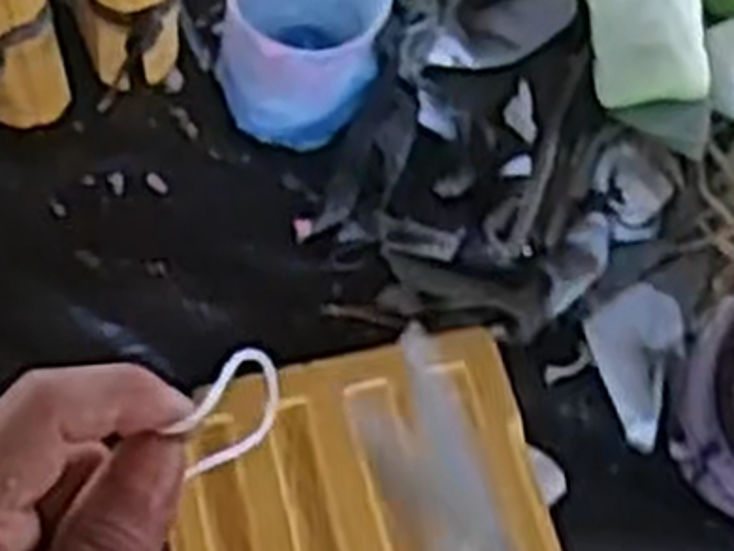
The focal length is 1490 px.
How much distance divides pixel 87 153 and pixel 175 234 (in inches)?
2.41

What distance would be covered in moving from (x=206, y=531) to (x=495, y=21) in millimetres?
273

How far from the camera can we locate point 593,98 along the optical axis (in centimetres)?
70.8

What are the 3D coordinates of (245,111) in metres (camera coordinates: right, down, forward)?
(-0.059, -0.080, 0.723)

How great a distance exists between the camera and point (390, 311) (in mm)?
698

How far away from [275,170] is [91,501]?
14.90 inches

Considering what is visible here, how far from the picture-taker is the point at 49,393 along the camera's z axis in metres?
0.353

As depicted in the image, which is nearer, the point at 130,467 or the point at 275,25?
the point at 130,467

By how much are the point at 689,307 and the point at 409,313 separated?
124mm

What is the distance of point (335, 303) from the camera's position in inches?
27.48

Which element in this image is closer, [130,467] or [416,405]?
[130,467]

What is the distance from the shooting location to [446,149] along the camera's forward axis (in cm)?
70.5

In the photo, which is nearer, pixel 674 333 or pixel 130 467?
pixel 130 467

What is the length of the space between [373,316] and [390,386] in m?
0.040

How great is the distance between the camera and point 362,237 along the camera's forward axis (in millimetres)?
702

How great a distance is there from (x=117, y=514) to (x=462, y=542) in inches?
12.03

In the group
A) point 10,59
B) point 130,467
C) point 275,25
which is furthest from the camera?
point 275,25

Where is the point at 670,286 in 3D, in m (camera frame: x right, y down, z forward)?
(0.135, 0.004, 0.693)

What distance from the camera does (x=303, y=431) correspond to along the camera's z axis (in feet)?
2.164

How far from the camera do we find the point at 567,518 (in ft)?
2.167

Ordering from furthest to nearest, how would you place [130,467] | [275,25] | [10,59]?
[275,25] → [10,59] → [130,467]

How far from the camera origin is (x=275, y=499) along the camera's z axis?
25.43 inches

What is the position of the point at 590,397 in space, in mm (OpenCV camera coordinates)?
(98, 53, 686)
